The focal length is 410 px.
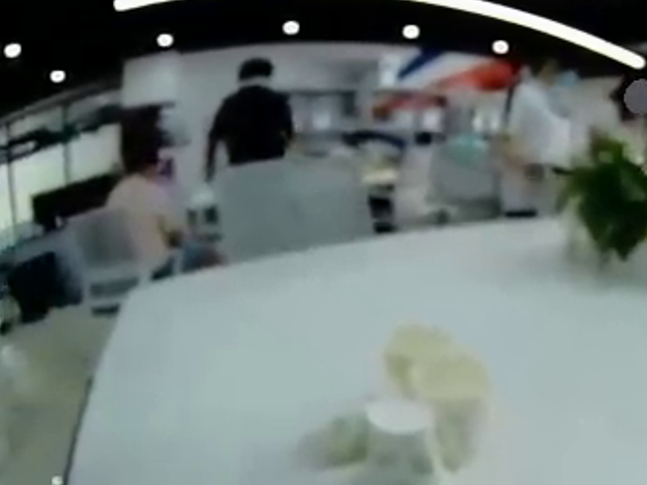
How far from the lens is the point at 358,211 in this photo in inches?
48.44

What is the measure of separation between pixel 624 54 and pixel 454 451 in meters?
5.729

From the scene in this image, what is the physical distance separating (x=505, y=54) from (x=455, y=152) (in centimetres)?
376.4

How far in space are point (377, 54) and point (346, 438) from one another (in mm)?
5476

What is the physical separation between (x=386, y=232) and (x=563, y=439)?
257.6 cm

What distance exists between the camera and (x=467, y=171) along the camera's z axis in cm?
275.2

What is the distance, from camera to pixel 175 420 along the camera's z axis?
1.451 ft

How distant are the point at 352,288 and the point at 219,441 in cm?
45.1

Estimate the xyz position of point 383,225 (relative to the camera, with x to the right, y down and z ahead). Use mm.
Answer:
(413, -120, 2859)

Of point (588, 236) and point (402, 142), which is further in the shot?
point (402, 142)

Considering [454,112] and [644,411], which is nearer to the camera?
[644,411]

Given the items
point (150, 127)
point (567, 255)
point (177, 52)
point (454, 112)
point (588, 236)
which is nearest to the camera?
point (588, 236)

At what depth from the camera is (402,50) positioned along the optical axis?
5.116 m

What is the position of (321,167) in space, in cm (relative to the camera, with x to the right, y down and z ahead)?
(-1.4, -22.0, 120.7)

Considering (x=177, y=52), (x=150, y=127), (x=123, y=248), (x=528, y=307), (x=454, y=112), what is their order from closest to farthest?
1. (x=528, y=307)
2. (x=123, y=248)
3. (x=150, y=127)
4. (x=177, y=52)
5. (x=454, y=112)

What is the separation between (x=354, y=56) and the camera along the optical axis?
500.3cm

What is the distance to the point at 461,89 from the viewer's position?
5333mm

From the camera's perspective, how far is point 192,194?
297.9cm

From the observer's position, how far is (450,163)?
9.017 feet

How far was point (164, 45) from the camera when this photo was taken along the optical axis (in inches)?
161.30

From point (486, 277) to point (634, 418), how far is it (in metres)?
0.488

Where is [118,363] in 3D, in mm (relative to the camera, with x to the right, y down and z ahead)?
(-360, 171, 609)

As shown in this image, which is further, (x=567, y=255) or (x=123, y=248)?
(x=123, y=248)
